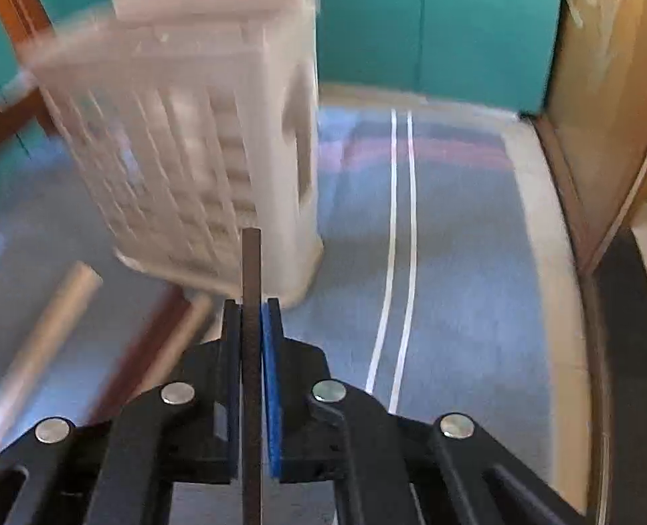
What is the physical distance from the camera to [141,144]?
17.4cm

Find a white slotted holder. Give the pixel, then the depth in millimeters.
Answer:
(206, 148), 166 millimeters

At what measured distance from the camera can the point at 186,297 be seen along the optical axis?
0.849 ft

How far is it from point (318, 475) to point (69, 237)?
296mm

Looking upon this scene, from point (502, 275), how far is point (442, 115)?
107.0 centimetres

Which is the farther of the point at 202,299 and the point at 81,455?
the point at 202,299

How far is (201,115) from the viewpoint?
0.154m

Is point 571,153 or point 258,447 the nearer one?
point 258,447

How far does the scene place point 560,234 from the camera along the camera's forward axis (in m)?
0.895

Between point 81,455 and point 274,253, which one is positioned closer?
point 81,455

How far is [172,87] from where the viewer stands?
146 millimetres

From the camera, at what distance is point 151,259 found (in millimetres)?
255

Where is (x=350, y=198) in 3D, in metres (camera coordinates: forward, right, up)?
(0.306, 0.021, 0.047)

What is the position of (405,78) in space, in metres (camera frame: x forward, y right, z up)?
(1.177, 0.272, 0.559)

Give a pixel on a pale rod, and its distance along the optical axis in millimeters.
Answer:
(45,343), 227 millimeters

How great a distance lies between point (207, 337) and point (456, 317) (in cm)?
15.0

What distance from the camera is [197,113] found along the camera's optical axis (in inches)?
6.03

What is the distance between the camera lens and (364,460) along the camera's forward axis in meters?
0.066

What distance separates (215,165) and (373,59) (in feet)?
3.758
